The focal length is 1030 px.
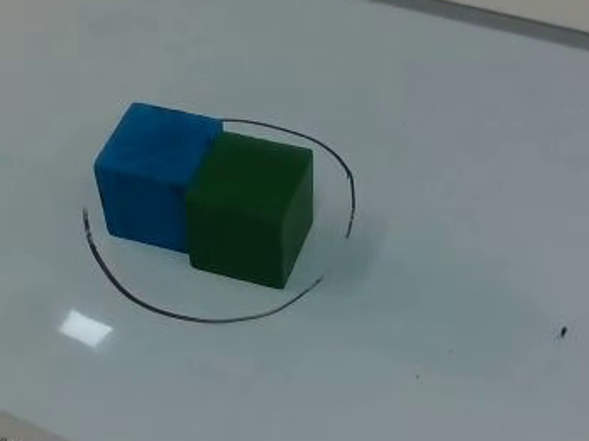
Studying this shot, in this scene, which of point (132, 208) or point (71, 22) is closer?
point (132, 208)

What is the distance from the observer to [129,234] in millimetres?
513

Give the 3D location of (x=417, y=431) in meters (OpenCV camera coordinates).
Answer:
(0.052, 0.091, 0.441)

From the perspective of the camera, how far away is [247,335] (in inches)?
18.82

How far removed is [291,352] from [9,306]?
0.460 ft

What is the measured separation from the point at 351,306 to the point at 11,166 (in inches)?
8.22

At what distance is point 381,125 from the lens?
583 millimetres

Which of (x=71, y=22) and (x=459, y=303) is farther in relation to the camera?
(x=71, y=22)

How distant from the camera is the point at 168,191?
0.481m

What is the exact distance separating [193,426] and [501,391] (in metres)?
0.136

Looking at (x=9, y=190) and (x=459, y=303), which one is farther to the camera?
(x=9, y=190)

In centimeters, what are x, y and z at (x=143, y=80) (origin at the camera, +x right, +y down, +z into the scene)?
(-9.0, -8.3, 61.4)

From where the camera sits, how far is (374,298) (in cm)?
49.5

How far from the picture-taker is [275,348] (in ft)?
1.550

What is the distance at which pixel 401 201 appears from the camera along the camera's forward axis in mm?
540

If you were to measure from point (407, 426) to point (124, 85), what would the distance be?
11.03 inches

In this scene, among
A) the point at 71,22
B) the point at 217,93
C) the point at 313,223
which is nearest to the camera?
the point at 313,223

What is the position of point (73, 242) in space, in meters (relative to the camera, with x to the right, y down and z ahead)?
(-0.113, 0.011, 0.521)

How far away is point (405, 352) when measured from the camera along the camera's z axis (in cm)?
47.2

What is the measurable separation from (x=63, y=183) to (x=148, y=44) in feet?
0.416

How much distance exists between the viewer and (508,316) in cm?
48.6

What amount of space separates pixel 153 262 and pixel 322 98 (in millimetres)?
153

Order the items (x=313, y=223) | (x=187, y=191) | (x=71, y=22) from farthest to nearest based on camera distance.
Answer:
1. (x=71, y=22)
2. (x=313, y=223)
3. (x=187, y=191)
